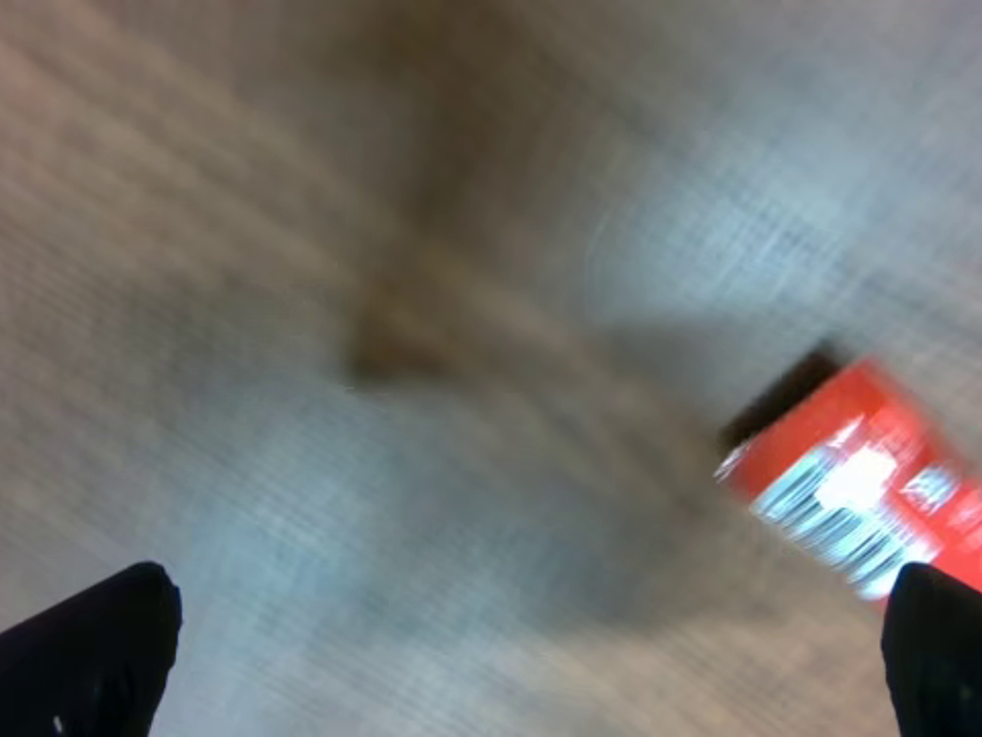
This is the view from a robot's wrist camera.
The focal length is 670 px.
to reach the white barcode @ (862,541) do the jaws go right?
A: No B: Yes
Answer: B: Yes
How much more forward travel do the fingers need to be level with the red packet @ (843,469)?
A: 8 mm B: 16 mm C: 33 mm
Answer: C: 33 mm
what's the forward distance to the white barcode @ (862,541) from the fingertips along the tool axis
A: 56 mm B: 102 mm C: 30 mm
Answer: C: 30 mm
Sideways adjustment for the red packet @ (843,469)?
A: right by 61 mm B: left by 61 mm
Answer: A: right by 61 mm
